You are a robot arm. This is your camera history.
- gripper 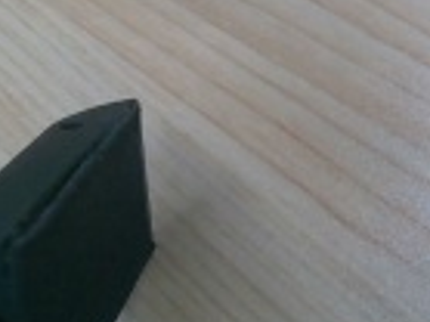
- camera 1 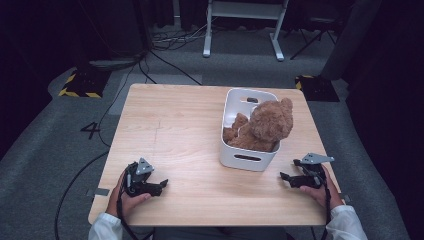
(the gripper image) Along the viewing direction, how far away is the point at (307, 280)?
The depth is 0.103 m.
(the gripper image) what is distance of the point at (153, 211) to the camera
0.111 m or so.
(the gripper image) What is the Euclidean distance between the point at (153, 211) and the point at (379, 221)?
About 0.036 m apart.
